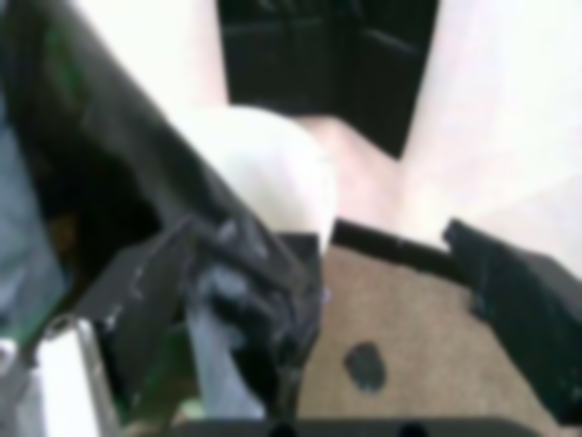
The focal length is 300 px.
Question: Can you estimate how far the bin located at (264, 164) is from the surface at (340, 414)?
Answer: 30.3 centimetres

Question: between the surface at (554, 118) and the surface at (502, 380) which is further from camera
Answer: the surface at (502, 380)

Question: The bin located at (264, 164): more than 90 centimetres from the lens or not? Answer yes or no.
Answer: no

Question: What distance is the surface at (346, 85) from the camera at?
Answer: 44.5 centimetres

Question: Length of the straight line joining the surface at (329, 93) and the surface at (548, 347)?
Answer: 43.1 centimetres

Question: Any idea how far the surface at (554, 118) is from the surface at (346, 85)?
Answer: 27.9 centimetres

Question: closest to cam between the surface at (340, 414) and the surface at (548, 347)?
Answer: the surface at (548, 347)

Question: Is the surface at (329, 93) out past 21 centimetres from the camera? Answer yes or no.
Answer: yes

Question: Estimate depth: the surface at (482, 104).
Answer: 41.2 centimetres

